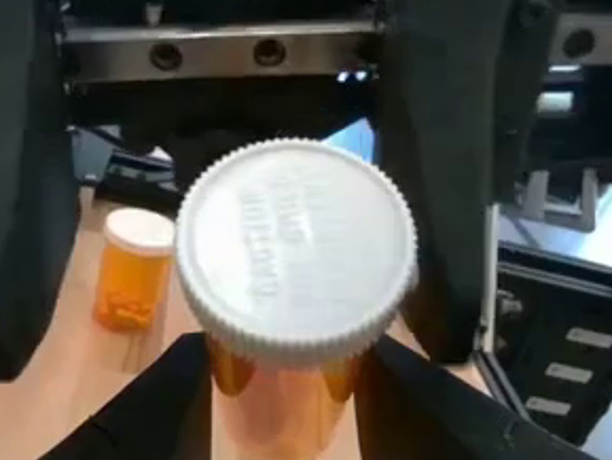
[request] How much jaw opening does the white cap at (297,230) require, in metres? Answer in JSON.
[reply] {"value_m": 0.024}
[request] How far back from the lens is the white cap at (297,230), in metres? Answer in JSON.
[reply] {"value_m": 0.071}
